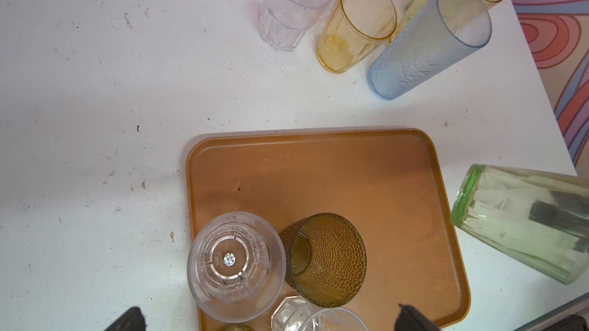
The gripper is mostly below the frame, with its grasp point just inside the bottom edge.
To bring the tool in line with the smooth orange-brown tray at [367, 175], nudge it right.
The smooth orange-brown tray at [367, 175] lies ahead of the gripper tips, along the gripper axis, by 27.6 centimeters.
